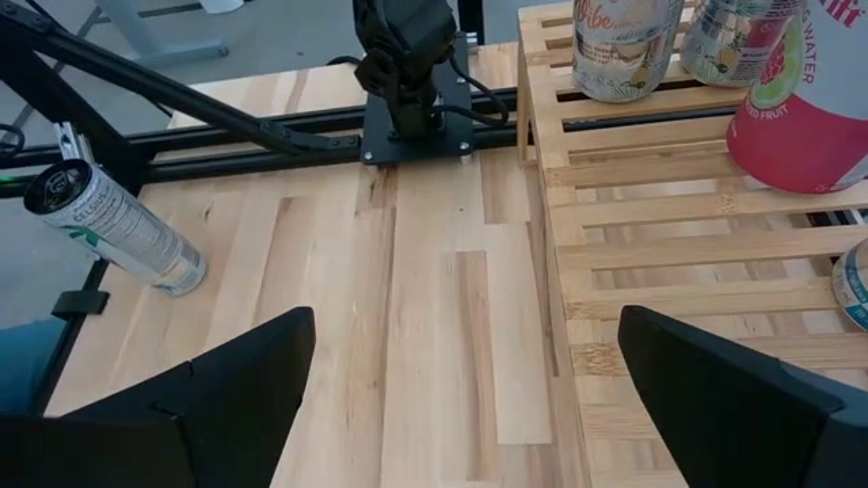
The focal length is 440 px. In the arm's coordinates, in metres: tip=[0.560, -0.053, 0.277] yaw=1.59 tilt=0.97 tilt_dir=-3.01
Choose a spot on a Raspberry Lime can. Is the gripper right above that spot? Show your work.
Raspberry Lime can: at (796, 134)
Where the gripper would land: (502, 469)
Error right in the picture ≈ 0.150 m
Error up in the picture ≈ 0.108 m
Picture right, in the arm's axes = (cos(yaw), sin(yaw)) = (cos(1.59), sin(1.59)) = (-0.019, 1.000)
Picture up, in the arm's axes = (-sin(yaw), cos(yaw)) = (-1.000, -0.019)
Move = error right * picture right + error up * picture up = 0.150 * (-0.019, 1.000) + 0.108 * (-1.000, -0.019) = (-0.111, 0.148) m
Goal = tip + move = (0.560, -0.053) + (-0.111, 0.148) = (0.449, 0.095) m
Length of the move = sqrt((-0.111)^2 + 0.148^2) = 0.185 m
Lined up (within 0.02 m)? 0.185 >= 0.02, so no
